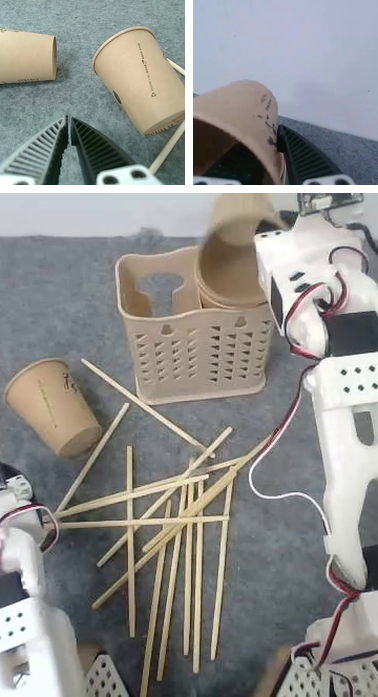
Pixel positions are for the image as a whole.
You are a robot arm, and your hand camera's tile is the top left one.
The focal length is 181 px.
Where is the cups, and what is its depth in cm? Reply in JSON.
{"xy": [10, 54], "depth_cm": 18.6}
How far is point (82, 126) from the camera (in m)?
0.121
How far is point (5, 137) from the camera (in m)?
0.196
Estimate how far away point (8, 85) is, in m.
0.233
